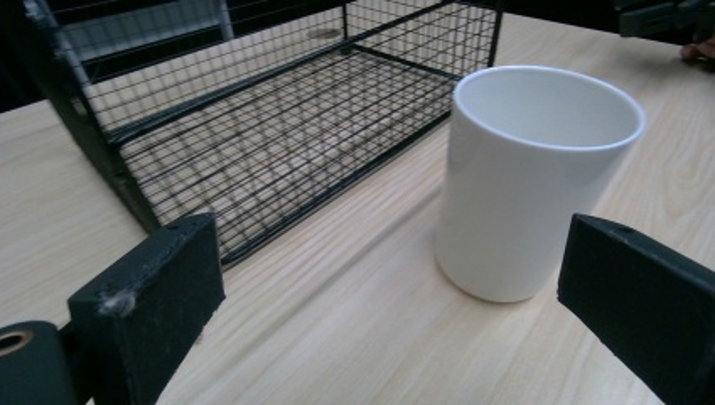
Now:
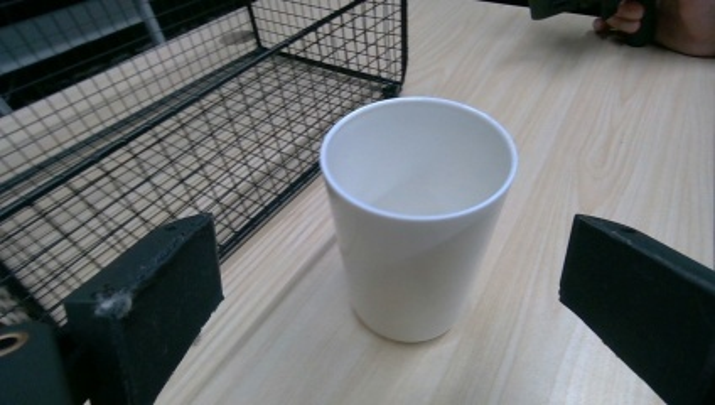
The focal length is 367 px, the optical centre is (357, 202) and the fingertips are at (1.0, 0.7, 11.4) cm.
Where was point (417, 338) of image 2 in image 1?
[500, 298]
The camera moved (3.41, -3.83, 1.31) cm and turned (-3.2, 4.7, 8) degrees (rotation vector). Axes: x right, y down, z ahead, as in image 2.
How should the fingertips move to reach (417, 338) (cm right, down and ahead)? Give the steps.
Same point in image 1: (500, 298)
Lens distortion: small
Without the rotation = (500, 298) rotated by (3.2, -4.7, -8) degrees = (475, 256)
Disparity in y = 256 - 338 = -82 px
Pixels from centre = 256 - 202 = 54 px
Depth = (focal length * move down - pixels from centre * move ahead) / disparity = (367 * (-3.83) - 54 * 1.31) / (-82) = (-1405.61 - 70.74) / (-82) = -1476.35 / (-82) = 18.0 cm
Right of the camera = (x - centre x) * depth / focal length = (417 - 357) * 18.0 / 367 = 2.9 cm
Down from the camera = (y - centre y) * depth / focal length = (338 - 202) * 18.0 / 367 = 6.7 cm
Offset = (right, down, depth) - fingertips = (2.9, 6.7, 18.0) - (1.0, 0.7, 11.4) = (1.9, 6.0, 6.6) cm
Between the fingers? no
